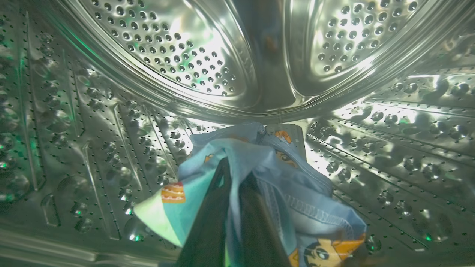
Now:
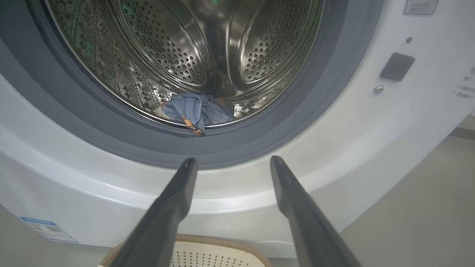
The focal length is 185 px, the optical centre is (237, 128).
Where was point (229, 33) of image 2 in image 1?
out of view
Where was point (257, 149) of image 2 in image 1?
out of view
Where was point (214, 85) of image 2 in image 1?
[261, 93]
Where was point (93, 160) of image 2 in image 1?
out of view
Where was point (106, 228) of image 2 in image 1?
out of view
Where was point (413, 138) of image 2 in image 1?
out of view
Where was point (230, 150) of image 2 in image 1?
out of view
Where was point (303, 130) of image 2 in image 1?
out of view
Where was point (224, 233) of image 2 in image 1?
out of view
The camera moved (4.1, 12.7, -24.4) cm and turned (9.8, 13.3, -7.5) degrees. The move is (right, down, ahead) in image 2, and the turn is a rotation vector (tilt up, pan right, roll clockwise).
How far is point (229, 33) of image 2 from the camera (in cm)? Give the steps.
Match in image 1: out of view, so can't triangulate
Estimated depth ≈ 46.0 cm
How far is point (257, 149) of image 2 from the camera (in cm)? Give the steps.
Match in image 1: out of view, so can't triangulate
Estimated depth ≈ 21.4 cm
